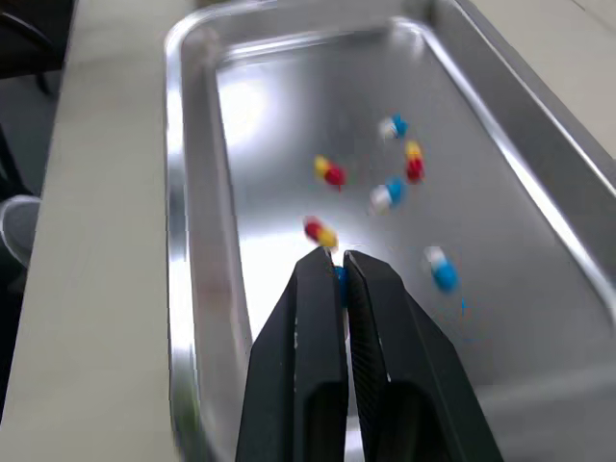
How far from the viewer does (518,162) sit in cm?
20.6

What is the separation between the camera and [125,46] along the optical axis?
28.8 centimetres

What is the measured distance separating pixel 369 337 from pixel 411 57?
0.814ft

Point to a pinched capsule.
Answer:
[339, 277]

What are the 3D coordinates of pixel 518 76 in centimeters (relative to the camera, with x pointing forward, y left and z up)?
(21.0, -11.9, 9.0)

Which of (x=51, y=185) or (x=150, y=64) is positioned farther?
(x=150, y=64)

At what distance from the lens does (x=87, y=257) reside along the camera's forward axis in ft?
0.633

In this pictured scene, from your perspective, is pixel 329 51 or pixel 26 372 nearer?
pixel 26 372

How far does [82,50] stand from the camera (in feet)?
0.950

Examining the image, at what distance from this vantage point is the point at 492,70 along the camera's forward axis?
221 mm

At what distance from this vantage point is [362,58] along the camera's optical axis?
0.866 feet

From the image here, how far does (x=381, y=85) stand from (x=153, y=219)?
0.168 metres

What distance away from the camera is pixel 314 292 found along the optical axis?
0.076 meters

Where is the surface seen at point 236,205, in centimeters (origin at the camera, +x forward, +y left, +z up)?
(20.3, 3.9, 1.6)

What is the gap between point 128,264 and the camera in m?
0.189

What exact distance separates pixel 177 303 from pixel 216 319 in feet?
0.057

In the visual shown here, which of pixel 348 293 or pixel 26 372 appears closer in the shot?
pixel 348 293

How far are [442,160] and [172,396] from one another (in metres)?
0.179
